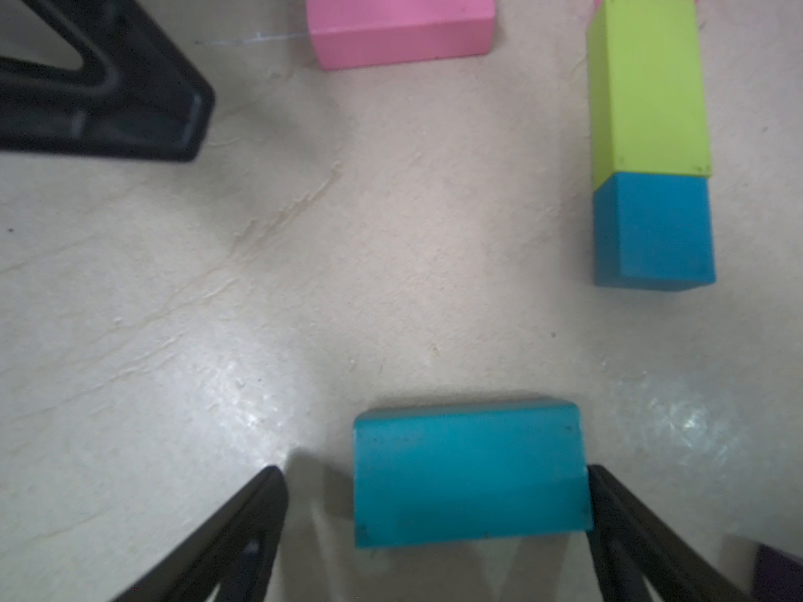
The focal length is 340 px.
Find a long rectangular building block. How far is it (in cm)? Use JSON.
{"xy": [648, 109], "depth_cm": 10.5}
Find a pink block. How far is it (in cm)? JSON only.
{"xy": [364, 32], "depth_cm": 10.9}
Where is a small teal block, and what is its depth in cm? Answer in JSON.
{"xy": [474, 471], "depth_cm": 8.9}
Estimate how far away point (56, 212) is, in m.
0.110
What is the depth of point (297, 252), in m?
0.110
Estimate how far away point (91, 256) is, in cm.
10.8
